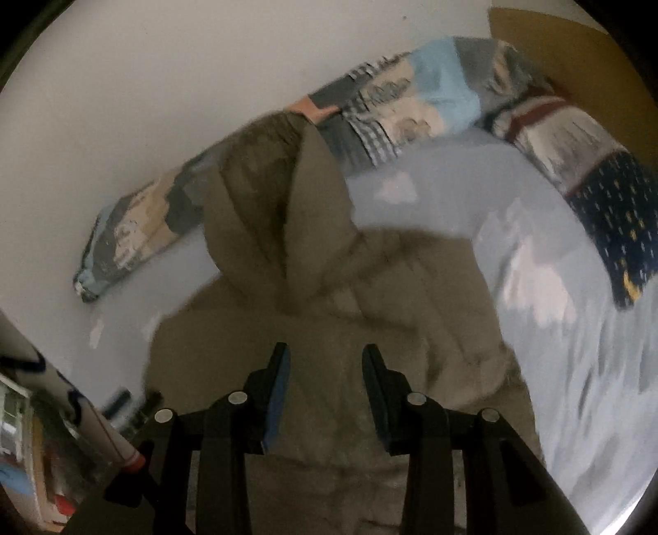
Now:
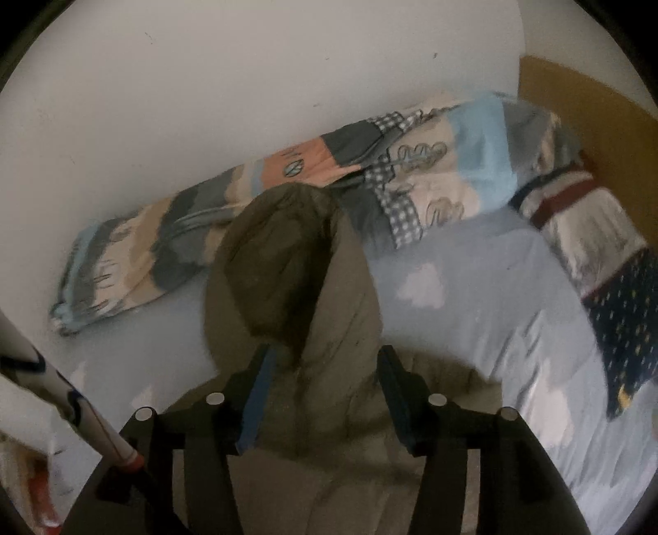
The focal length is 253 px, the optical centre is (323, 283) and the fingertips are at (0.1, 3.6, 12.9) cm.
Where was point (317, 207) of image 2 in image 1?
[295, 129]
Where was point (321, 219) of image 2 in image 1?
[297, 135]
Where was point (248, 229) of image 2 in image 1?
[236, 150]
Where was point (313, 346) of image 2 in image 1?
[291, 231]
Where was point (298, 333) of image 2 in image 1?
[281, 226]
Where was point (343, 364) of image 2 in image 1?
[318, 241]
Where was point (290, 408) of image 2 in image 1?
[274, 284]
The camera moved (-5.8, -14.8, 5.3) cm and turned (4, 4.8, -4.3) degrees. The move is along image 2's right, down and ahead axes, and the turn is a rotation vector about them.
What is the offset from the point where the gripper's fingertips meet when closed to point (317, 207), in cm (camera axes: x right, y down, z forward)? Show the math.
Match in image 1: (295, 129)
Lens distortion: too large to triangulate
Depth ≈ 34.8 cm
Right of the camera ≈ -0.9 cm
Down from the camera ≈ -10.7 cm
Offset = (right, down, depth) − fingertips = (-0.9, -10.7, 34.8) − (0.1, 3.6, 12.9) = (-1.0, -14.3, 21.9) cm
Between the fingers? no
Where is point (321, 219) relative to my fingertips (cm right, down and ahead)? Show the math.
Match in image 1: (297, 135)
Lens distortion: too large to triangulate
Depth ≈ 35.3 cm
Right of the camera ≈ -0.3 cm
Down from the camera ≈ -9.1 cm
Offset = (right, down, depth) − fingertips = (-0.3, -9.1, 35.3) − (0.1, 3.6, 12.9) = (-0.4, -12.7, 22.4) cm
Between the fingers? no
